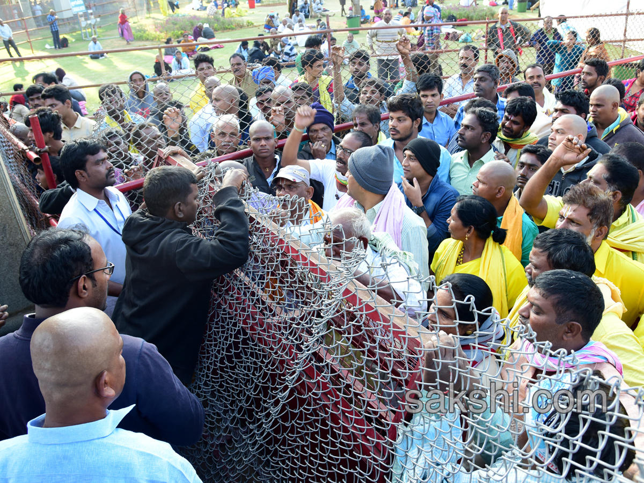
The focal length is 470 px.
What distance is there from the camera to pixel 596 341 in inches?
80.0

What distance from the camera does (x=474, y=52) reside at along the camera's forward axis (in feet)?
23.5

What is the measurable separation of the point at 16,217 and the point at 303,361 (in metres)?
3.64

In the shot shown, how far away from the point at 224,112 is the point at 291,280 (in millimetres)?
4151

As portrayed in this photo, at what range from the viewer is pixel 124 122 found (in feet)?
21.3

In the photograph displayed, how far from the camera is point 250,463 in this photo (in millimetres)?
2531

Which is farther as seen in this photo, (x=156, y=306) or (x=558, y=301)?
(x=156, y=306)

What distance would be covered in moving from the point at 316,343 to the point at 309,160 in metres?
2.72

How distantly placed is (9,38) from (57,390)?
24283 millimetres

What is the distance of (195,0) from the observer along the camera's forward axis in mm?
34312

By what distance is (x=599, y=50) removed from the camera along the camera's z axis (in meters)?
8.02

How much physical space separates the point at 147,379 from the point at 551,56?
11.0 meters

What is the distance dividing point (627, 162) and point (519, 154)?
1.34m

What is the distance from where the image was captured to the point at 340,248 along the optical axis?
223 cm

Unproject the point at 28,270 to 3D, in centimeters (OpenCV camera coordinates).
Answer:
(-126, 13, 202)

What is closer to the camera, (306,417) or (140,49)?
(306,417)

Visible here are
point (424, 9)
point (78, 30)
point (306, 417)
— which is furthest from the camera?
point (78, 30)

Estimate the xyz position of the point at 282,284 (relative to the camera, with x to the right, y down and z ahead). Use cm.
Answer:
(-19, 21, 225)

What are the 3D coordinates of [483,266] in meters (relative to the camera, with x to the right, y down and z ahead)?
(1.02, 0.16, 2.98)

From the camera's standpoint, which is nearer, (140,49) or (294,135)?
(294,135)

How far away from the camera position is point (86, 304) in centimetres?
209

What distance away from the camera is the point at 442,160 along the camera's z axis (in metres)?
4.16

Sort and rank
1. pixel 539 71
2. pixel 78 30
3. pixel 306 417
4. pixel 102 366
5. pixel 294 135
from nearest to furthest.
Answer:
pixel 102 366
pixel 306 417
pixel 294 135
pixel 539 71
pixel 78 30
